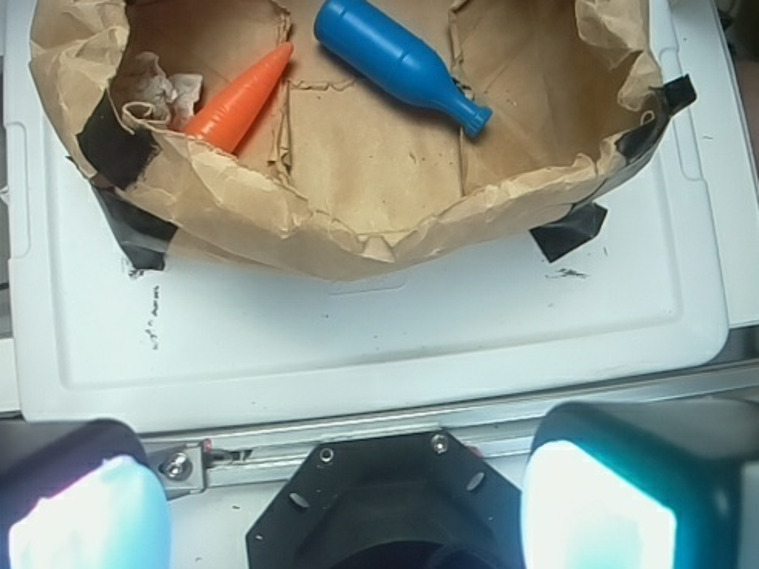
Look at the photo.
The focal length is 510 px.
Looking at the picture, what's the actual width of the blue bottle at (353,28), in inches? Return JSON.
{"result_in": 1.3}

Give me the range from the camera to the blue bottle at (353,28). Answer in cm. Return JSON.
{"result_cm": 27.6}

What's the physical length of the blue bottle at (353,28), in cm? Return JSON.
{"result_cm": 11.0}

